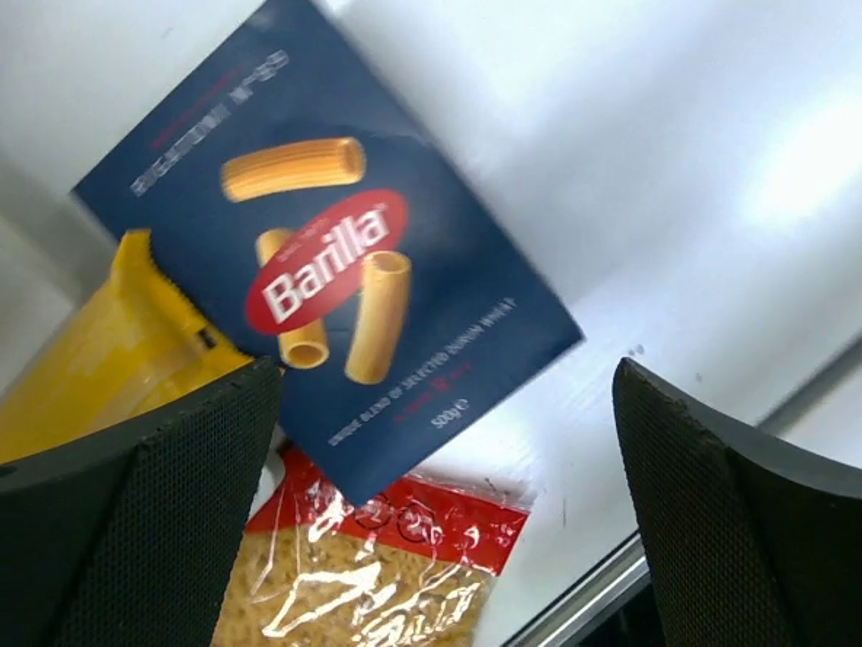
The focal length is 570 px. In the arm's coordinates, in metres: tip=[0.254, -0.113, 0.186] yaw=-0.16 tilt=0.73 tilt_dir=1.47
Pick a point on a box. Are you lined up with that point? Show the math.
Box: pixel (309, 216)
Where the gripper would land if it went straight down: (465, 307)
Offset right in the picture ≈ -0.068 m
Offset up in the picture ≈ 0.039 m
Picture right, in the arm's axes = (cos(yaw), sin(yaw)) = (cos(-0.16), sin(-0.16)) = (0.987, -0.159)
Picture up, in the arm's axes = (-sin(yaw), cos(yaw)) = (0.159, 0.987)
Move = offset right × picture right + offset up × picture up = -0.068 × (0.987, -0.159) + 0.039 × (0.159, 0.987) = (-0.061, 0.049) m
New position = tip + move = (0.254, -0.113) + (-0.061, 0.049) = (0.193, -0.064) m
Length of the move = √((-0.061)² + 0.049²) = 0.078 m
Lined up (within 0.02 m)? 0.078 ≥ 0.02, so no
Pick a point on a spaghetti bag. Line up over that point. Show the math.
Spaghetti bag: pixel (396, 570)
Where the gripper would land if it went straight down: (465, 307)
Offset right in the picture ≈ -0.042 m
Offset up in the picture ≈ -0.162 m
Picture right, in the arm's axes = (cos(yaw), sin(yaw)) = (cos(-0.16), sin(-0.16)) = (0.987, -0.159)
Picture up, in the arm's axes = (-sin(yaw), cos(yaw)) = (0.159, 0.987)
Move = offset right × picture right + offset up × picture up = -0.042 × (0.987, -0.159) + (-0.162) × (0.159, 0.987) = (-0.067, -0.153) m
New position = tip + move = (0.254, -0.113) + (-0.067, -0.153) = (0.187, -0.266) m
Length of the move = √((-0.067)² + (-0.153)²) = 0.167 m
Already lined up (within 0.02 m)? 0.167 ≥ 0.02, so no
